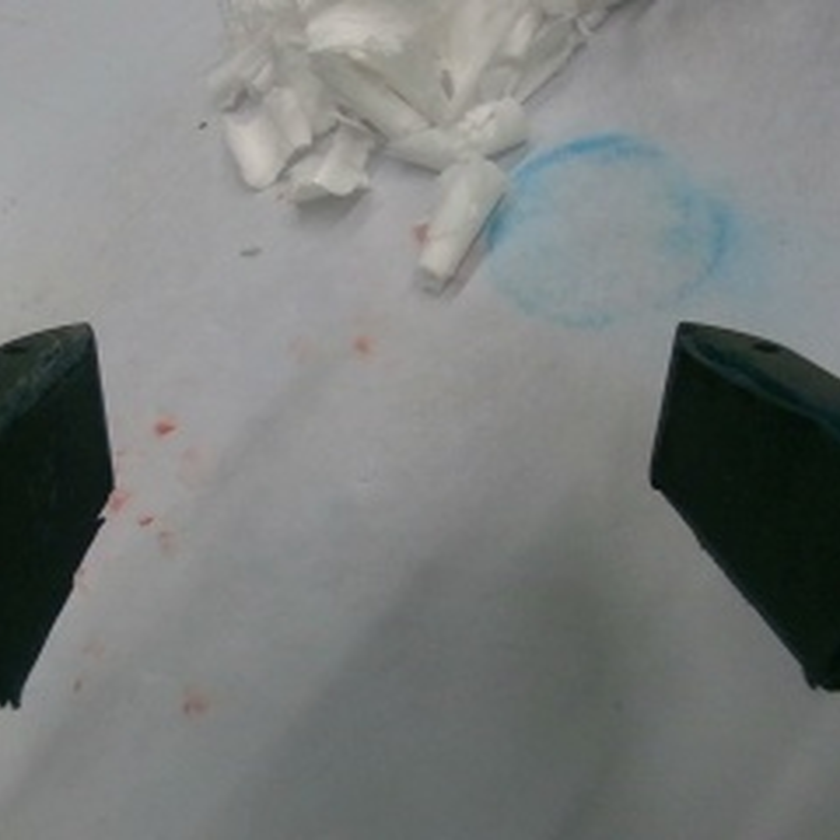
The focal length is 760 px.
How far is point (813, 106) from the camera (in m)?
0.148
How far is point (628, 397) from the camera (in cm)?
13.1
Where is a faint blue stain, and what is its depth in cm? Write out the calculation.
Location: (607, 229)
Endpoints: (487, 268), (709, 194)
Size in the image = sqrt((709 - 487)^2 + (268 - 194)^2) = 234 px
True size ≈ 4.4 cm
Distance from the camera = focal length * true size / size in the image = 760 * 4.4 / 234 = 14.3 cm
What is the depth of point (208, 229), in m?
0.187
